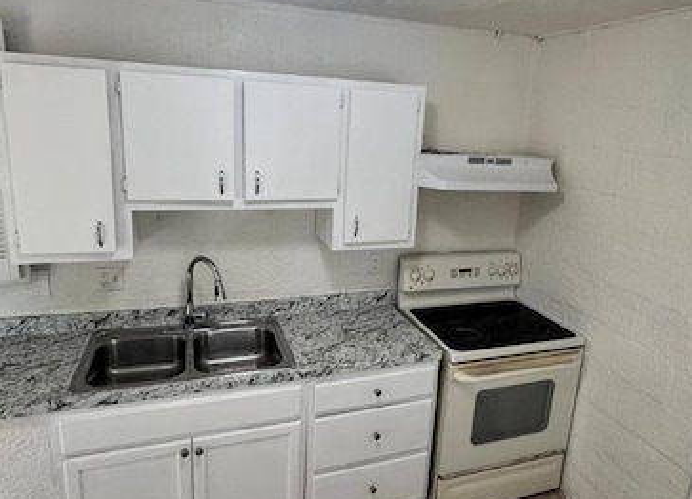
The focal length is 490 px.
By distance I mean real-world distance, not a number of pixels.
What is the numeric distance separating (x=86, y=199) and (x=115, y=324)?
667 mm

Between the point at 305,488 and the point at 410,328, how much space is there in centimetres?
85

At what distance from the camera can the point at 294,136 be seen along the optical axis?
2035 mm

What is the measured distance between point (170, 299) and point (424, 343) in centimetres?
120

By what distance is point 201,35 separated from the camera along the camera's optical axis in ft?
7.05

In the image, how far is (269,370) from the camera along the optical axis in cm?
197

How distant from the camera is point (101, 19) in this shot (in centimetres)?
203

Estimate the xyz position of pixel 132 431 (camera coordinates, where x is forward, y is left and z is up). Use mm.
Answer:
(1806, 762, -652)

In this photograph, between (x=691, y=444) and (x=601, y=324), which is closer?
(x=691, y=444)

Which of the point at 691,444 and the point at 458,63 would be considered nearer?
the point at 691,444

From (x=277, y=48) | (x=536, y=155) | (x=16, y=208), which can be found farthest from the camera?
(x=536, y=155)

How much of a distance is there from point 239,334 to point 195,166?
2.78ft

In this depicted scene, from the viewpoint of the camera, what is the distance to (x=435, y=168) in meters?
2.24

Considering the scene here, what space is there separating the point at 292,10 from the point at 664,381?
2.24 m

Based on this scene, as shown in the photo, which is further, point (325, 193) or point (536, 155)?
point (536, 155)

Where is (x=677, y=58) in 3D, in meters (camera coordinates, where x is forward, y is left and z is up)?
(1.88, -1.30, 0.75)

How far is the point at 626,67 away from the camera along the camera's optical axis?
6.93ft

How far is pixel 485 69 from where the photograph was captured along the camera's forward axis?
2583 millimetres

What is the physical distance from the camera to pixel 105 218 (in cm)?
190

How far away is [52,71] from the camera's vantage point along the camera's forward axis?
1.75 meters

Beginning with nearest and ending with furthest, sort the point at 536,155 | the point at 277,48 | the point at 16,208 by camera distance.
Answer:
the point at 16,208 → the point at 277,48 → the point at 536,155

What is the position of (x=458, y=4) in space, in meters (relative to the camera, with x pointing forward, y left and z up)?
(2.05, -0.47, 1.03)

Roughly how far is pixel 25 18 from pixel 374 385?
6.57 feet
